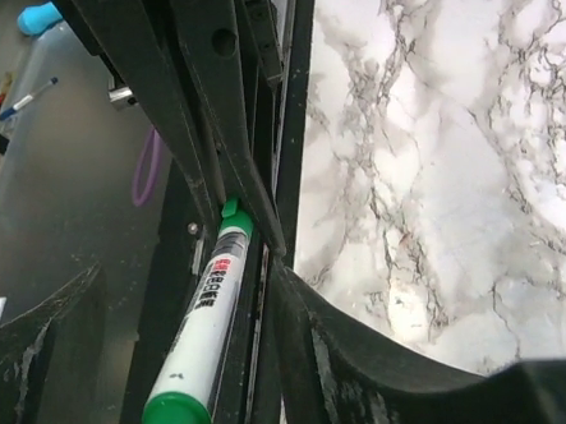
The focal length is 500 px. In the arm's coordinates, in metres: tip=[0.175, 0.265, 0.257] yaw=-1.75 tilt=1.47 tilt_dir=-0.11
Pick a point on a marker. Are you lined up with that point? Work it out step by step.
Marker: pixel (178, 408)
Where the gripper would land if it went straight down: (405, 414)
Error right in the picture ≈ 0.032 m (measured in the arm's xy plane; from this camera angle, the point appears left of the landing spot)
Error up in the picture ≈ -0.048 m
Picture right, in the arm's axes = (cos(yaw), sin(yaw)) = (cos(-1.75), sin(-1.75)) = (-0.178, -0.984)
Picture up, in the arm's axes = (-sin(yaw), cos(yaw)) = (0.984, -0.178)
Move = error right × picture right + error up × picture up = 0.032 × (-0.178, -0.984) + (-0.048) × (0.984, -0.178) = (-0.053, -0.023) m
New position = tip + move = (0.175, 0.265) + (-0.053, -0.023) = (0.122, 0.242) m
Distance to move = √((-0.053)² + (-0.023)²) = 0.058 m
Lined up (within 0.02 m)? 0.058 ≥ 0.02, so no
